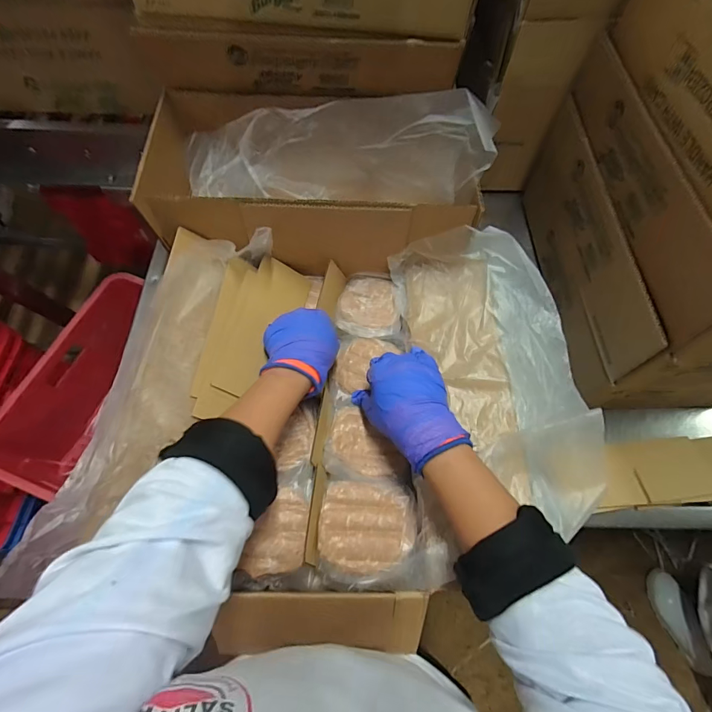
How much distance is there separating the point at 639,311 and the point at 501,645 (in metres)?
0.35

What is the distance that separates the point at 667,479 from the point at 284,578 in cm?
47.7

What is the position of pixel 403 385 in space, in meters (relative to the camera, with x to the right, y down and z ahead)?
(0.048, 0.030, 0.396)

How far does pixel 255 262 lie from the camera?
0.53 metres

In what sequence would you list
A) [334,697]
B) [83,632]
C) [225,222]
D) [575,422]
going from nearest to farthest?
1. [83,632]
2. [334,697]
3. [575,422]
4. [225,222]

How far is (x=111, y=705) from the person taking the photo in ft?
0.59

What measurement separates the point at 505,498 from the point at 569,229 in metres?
0.41

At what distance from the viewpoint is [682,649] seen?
1064mm

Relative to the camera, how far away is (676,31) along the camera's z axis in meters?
0.37

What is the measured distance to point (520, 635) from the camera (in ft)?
0.88

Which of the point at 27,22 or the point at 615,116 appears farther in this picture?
the point at 27,22

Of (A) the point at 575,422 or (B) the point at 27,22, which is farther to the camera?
(B) the point at 27,22

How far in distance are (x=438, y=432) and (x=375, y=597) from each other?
16.5 cm

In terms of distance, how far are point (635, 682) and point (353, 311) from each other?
431mm

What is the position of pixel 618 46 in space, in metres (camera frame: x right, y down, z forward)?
(0.302, -0.356, 0.446)

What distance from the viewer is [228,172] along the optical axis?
1.835 ft

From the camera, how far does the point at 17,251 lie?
161.4 cm

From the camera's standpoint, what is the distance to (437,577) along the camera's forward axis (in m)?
0.36

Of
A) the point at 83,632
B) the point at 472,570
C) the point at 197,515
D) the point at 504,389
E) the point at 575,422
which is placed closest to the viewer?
the point at 83,632

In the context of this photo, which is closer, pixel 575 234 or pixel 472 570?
pixel 472 570

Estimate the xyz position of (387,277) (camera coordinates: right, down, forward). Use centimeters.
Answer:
(4.4, -11.1, 55.4)

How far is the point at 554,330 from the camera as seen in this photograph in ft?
1.55

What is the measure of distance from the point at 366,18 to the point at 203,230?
1.057ft
